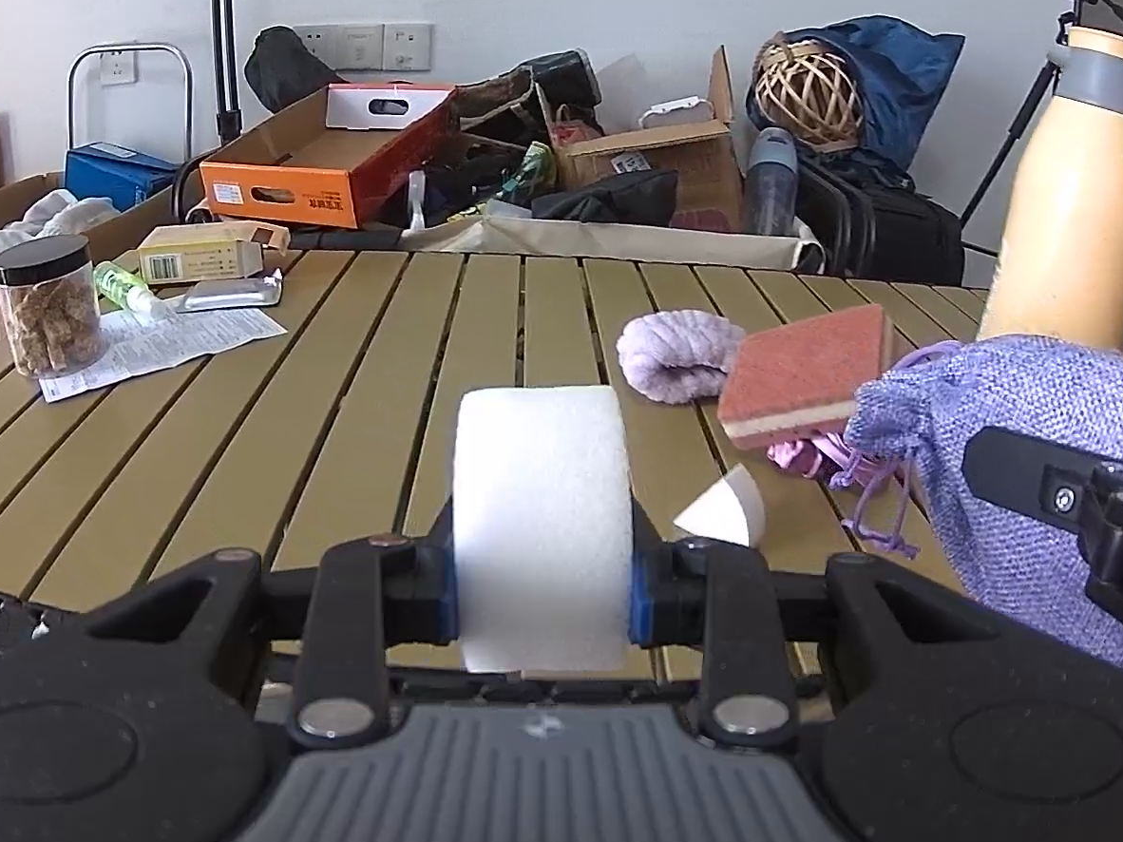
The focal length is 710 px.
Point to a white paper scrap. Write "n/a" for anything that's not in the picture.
(728, 509)
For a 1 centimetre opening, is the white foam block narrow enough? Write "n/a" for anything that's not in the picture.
no
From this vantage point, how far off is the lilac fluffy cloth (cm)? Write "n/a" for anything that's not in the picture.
46.2
